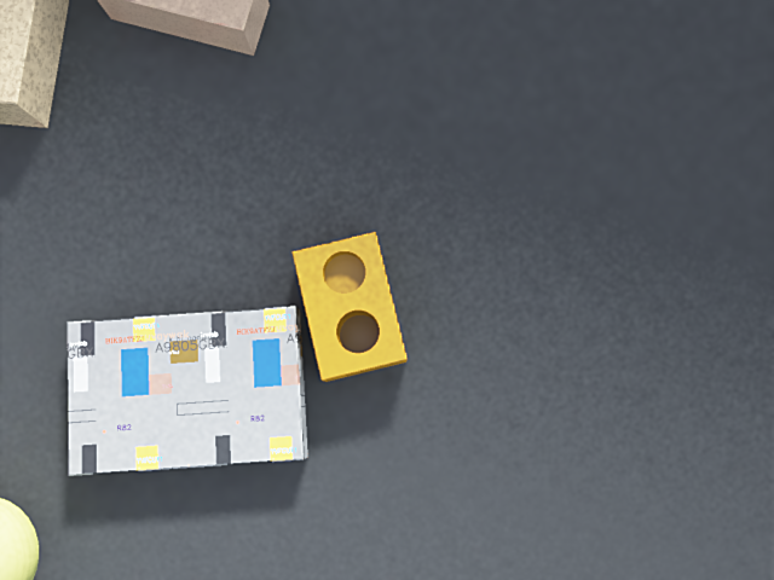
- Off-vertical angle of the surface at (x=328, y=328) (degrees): 90
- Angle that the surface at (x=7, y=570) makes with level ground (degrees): 62
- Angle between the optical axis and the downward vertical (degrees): 8
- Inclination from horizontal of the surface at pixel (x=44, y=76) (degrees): 90
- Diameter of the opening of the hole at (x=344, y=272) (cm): 2.0
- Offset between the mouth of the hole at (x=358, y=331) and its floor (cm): 2.2
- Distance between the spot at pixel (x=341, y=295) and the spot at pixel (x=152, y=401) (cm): 10.1
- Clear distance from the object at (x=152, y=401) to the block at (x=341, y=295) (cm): 0.5
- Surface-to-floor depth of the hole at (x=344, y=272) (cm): 0.9
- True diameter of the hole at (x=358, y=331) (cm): 2.0
